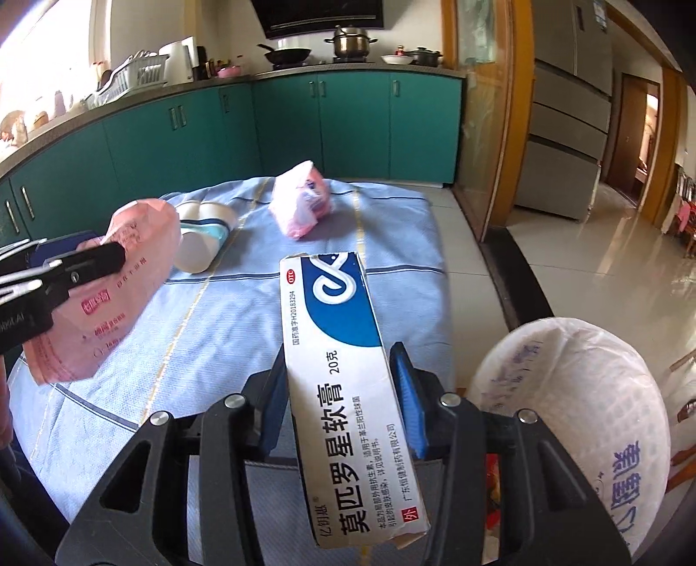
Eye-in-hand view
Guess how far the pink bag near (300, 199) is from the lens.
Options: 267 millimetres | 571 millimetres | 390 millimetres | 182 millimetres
267 millimetres
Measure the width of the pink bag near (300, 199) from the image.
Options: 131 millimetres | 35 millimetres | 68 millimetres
68 millimetres
